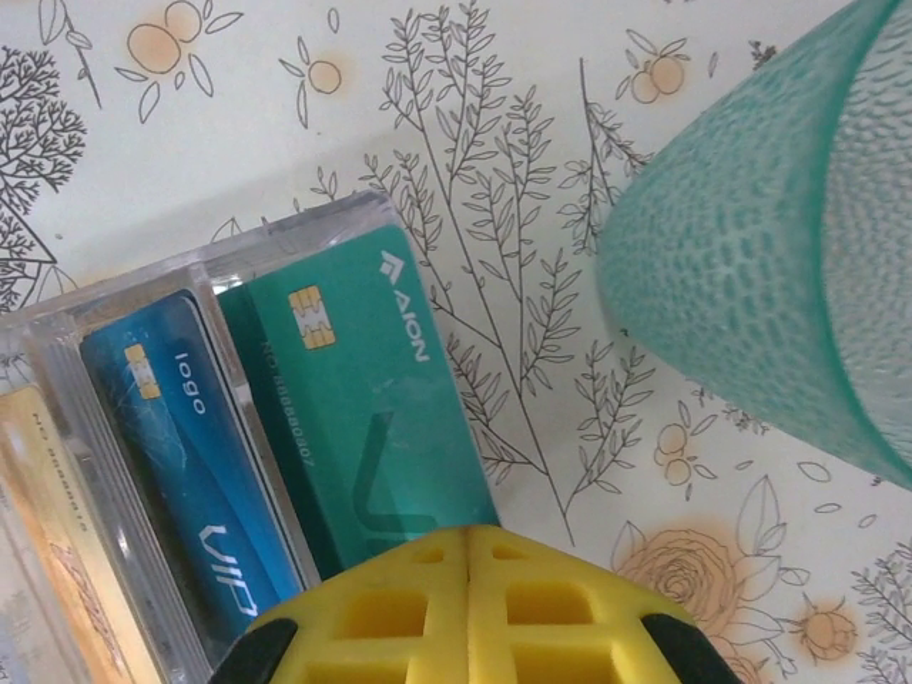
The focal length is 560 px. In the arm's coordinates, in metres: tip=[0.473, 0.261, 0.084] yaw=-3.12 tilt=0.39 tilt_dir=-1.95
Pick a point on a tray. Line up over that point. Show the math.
Tray: pixel (214, 257)
Spot straight below the gripper: (427, 449)
Gap right in the image ≈ -0.041 m
Gap up in the image ≈ 0.050 m
Image right, in the arm's axes = (cos(yaw), sin(yaw)) = (cos(-3.12), sin(-3.12)) = (-1.000, -0.022)
Image up, in the arm's axes = (-sin(yaw), cos(yaw)) = (0.022, -1.000)
Move = gap right × image right + gap up × image up = -0.041 × (-1.000, -0.022) + 0.050 × (0.022, -1.000) = (0.042, -0.049) m
New position = tip + move = (0.473, 0.261) + (0.042, -0.049) = (0.515, 0.212) m
Length of the move = √(0.042² + (-0.049)²) = 0.065 m
Lined up already (within 0.02 m)? 0.065 ≥ 0.02, so no
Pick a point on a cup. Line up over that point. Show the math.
Cup: pixel (770, 242)
Spot straight below the gripper: (427, 449)
Gap right in the image ≈ 0.033 m
Gap up in the image ≈ 0.048 m
Image right, in the arm's axes = (cos(yaw), sin(yaw)) = (cos(-3.12), sin(-3.12)) = (-1.000, -0.022)
Image up, in the arm's axes = (-sin(yaw), cos(yaw)) = (0.022, -1.000)
Move = gap right × image right + gap up × image up = 0.033 × (-1.000, -0.022) + 0.048 × (0.022, -1.000) = (-0.032, -0.049) m
New position = tip + move = (0.473, 0.261) + (-0.032, -0.049) = (0.441, 0.212) m
Length of the move = √((-0.032)² + (-0.049)²) = 0.059 m
Lined up already (within 0.02 m)? 0.059 ≥ 0.02, so no
